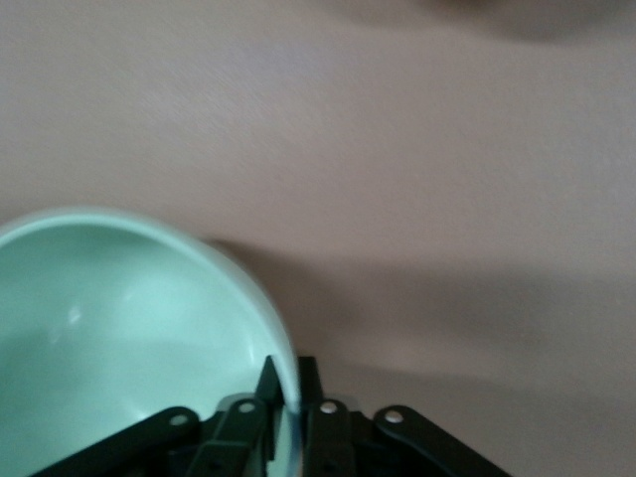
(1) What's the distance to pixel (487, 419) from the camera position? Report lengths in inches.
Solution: 6.6
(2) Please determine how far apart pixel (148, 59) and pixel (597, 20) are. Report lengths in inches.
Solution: 7.2
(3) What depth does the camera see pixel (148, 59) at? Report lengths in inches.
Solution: 6.5
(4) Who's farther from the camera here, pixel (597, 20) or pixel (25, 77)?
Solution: pixel (25, 77)
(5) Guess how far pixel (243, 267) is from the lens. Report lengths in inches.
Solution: 6.7
